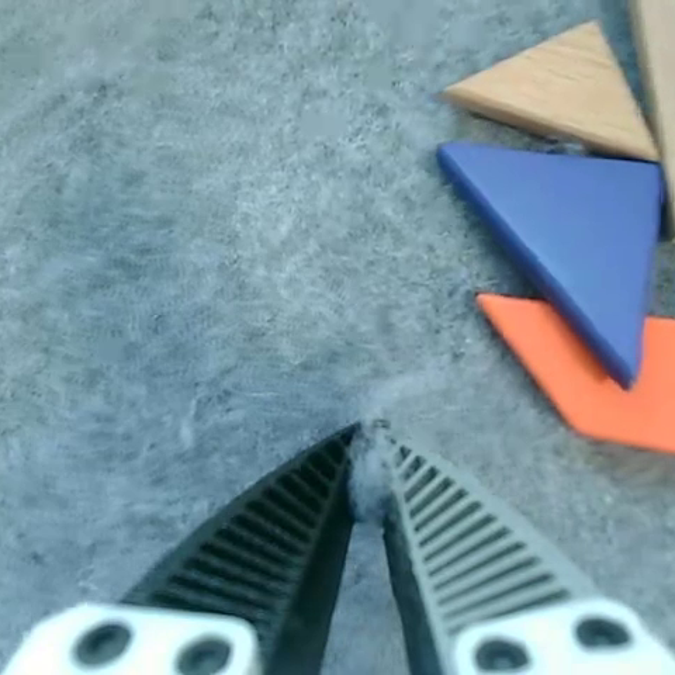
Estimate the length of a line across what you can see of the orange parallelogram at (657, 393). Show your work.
Physical span ≈ 2.5 cm
Edge pixels: (648, 448), (670, 319)
Apparent span = √((670 − 648)² + (448 − 319)²) = 131 px
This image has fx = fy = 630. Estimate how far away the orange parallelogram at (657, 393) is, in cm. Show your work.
Depth = focal length × physical span ÷ apparent span = 630 × 2.5 ÷ 131 = 12.0 cm
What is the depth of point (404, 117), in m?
0.149
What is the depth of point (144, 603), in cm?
8.1
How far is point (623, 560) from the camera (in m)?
0.126
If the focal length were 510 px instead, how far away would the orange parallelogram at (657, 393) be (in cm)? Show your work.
Depth = focal length × physical span ÷ apparent span = 510 × 2.5 ÷ 131 = 9.7 cm
